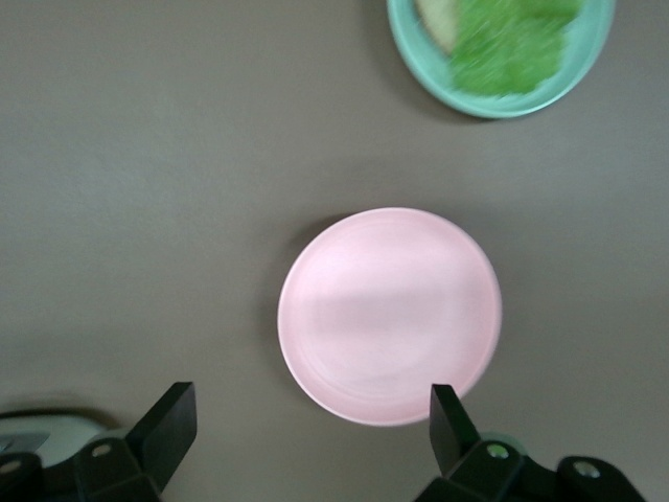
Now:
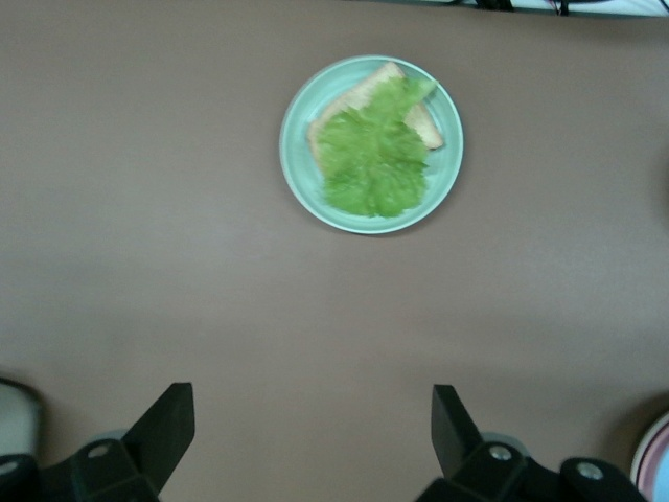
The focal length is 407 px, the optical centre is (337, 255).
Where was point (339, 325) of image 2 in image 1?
[482, 237]
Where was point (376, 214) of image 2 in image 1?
[510, 92]
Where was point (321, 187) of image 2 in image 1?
[440, 65]
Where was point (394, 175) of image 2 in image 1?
[534, 35]
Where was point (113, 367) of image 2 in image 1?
[205, 357]
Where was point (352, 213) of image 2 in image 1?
[483, 95]
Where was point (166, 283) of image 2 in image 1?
[253, 232]
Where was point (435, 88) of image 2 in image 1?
out of view
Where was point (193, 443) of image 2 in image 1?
[334, 417]
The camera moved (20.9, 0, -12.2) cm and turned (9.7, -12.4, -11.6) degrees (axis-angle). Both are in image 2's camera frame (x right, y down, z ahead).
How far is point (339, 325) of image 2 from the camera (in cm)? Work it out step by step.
Match in image 1: (482, 237)
Lens distortion: small
Without the rotation = (482, 237) rotated by (-9.7, 12.4, 11.6) degrees = (587, 351)
Disparity in x = 587 - 339 = 248 px
Pixels from centre = 587 - 337 = 250 px
Depth = (focal length * move right - pixels from centre * move ahead) / disparity = (407 * 20.9 - 250 * (-12.2)) / 248 = (8506.3 - (-3050)) / 248 = 11556.3 / 248 = 46.6 cm
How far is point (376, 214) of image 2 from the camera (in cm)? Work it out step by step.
Match in image 1: (510, 92)
Lens distortion: small
Without the rotation = (510, 92) rotated by (-9.7, 12.4, 11.6) degrees = (641, 201)
Disparity in x = 641 - 376 = 265 px
Pixels from centre = 641 - 337 = 304 px
Depth = (focal length * move right - pixels from centre * move ahead) / disparity = (407 * 20.9 - 304 * (-12.2)) / 265 = (8506.3 - (-3708.8)) / 265 = 12215.1 / 265 = 46.1 cm
